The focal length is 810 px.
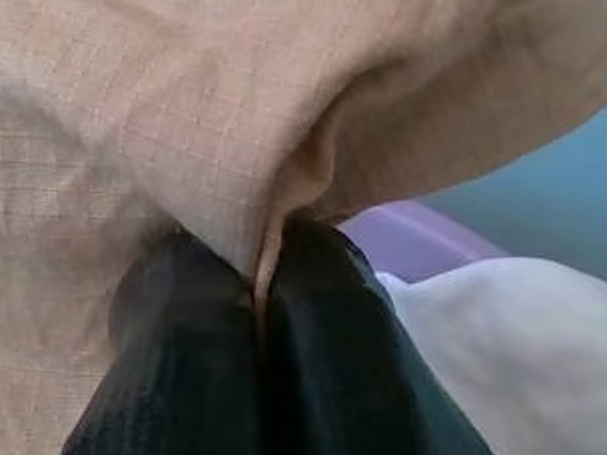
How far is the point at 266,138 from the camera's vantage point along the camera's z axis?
0.243ft

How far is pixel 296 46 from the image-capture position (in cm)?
7.9

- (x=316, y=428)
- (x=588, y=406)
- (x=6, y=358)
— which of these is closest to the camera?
(x=316, y=428)

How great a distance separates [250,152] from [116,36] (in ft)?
0.088

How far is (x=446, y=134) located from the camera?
0.295ft

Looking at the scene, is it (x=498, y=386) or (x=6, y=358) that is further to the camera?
(x=498, y=386)

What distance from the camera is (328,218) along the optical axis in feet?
0.286

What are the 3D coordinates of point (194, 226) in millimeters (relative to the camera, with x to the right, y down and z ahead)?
(-11, 0, 77)

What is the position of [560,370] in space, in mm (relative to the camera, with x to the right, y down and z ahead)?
(70, 40, 238)

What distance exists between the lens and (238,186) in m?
0.074

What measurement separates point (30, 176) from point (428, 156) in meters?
0.047

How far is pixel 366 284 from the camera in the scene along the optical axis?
0.239ft

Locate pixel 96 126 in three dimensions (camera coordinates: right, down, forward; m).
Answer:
(-0.022, -0.011, 0.083)

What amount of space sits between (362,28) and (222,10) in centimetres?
1.7

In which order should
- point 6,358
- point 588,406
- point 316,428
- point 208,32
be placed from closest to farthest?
point 316,428
point 208,32
point 6,358
point 588,406

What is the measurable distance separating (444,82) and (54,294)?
0.177 feet

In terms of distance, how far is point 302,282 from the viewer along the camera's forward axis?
0.235ft

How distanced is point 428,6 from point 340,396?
0.037m

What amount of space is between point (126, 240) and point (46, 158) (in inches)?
0.56

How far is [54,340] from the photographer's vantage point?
10.3 cm

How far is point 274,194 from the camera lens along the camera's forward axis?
0.076 m

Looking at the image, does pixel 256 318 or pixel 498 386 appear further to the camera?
pixel 498 386

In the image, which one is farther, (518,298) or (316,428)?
(518,298)
